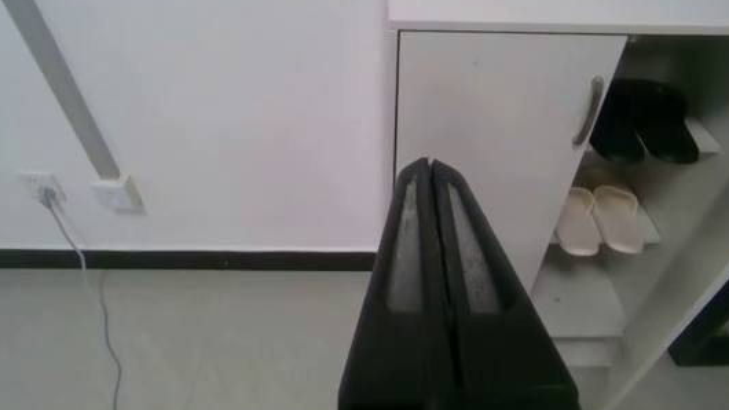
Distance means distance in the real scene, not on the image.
Euclidean distance the point at (180, 288) to the point at (717, 314):
114.7 centimeters
the point at (523, 77) or the point at (288, 98) farther away:
the point at (288, 98)
the point at (717, 314) z-depth:
80.8 centimeters
the point at (541, 142) depth:
53.7 centimeters
distance camera to the point at (317, 219):
103.6 centimeters
